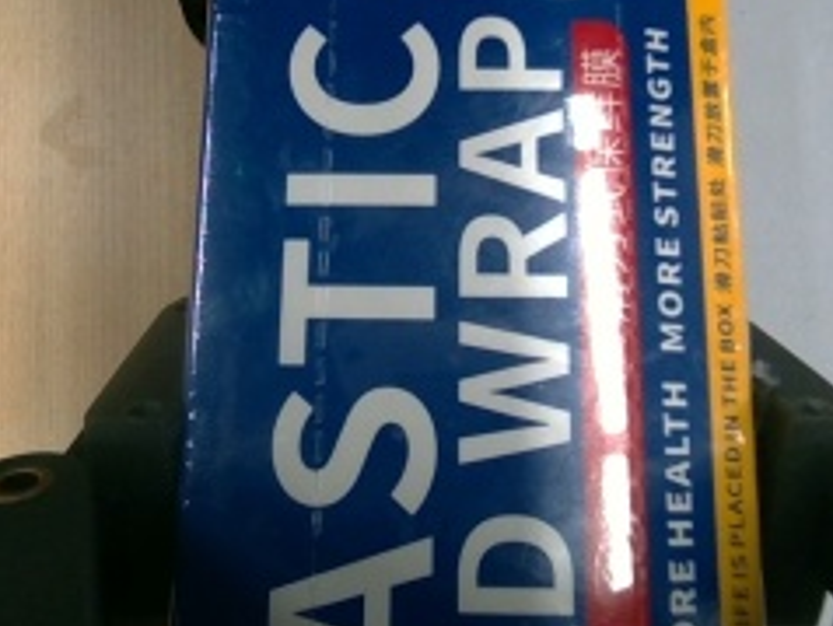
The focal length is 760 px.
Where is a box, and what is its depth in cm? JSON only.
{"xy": [446, 333], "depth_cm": 7.2}
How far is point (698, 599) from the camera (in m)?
0.07
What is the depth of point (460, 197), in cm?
7.4
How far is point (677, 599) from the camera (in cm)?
6.9
